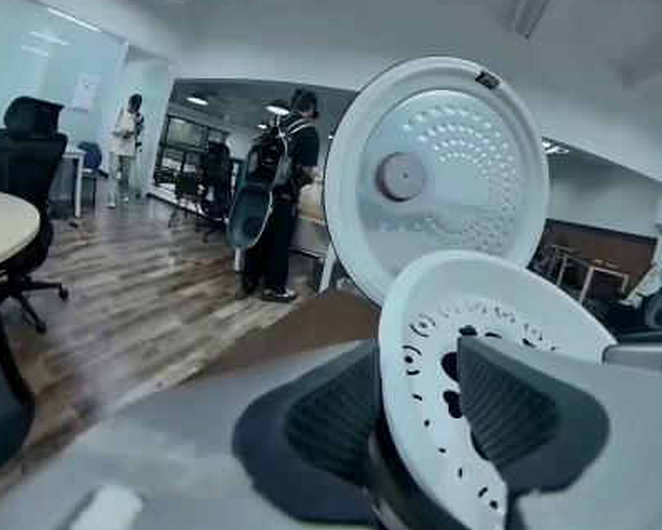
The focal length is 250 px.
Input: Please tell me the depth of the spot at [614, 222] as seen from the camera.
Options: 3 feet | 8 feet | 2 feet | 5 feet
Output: 8 feet
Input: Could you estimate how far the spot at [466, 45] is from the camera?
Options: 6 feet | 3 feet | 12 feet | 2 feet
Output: 6 feet
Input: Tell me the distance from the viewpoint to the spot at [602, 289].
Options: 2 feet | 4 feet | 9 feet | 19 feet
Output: 9 feet
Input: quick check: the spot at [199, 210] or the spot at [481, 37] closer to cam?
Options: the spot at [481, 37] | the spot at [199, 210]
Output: the spot at [481, 37]
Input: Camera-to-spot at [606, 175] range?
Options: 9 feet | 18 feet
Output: 9 feet
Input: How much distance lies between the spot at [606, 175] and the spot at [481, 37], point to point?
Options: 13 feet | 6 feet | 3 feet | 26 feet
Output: 13 feet
